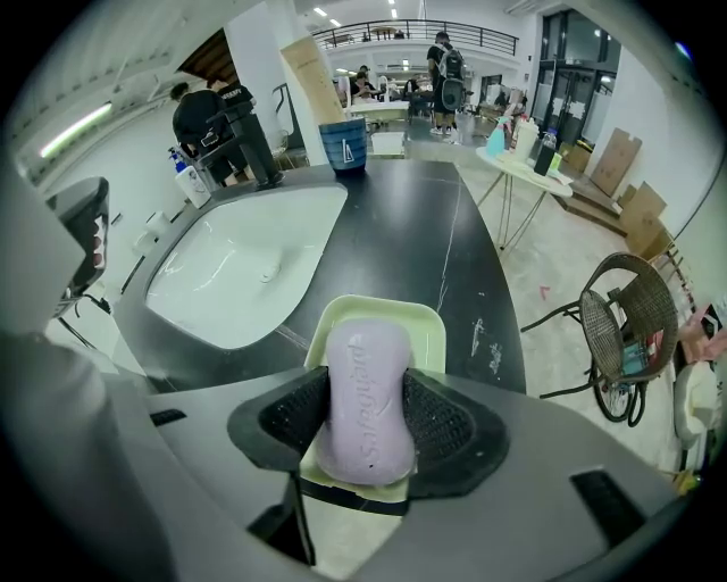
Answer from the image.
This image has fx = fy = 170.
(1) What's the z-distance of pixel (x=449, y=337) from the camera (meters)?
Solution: 0.117 meters or so.
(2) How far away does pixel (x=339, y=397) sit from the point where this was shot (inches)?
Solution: 3.4 inches or so.
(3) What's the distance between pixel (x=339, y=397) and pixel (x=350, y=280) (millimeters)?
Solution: 97 millimeters or so.
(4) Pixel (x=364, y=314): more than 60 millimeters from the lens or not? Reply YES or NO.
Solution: YES
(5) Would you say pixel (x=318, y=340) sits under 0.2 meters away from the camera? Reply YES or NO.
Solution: YES
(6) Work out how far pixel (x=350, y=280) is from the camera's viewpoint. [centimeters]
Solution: Depth: 15.5 centimeters.
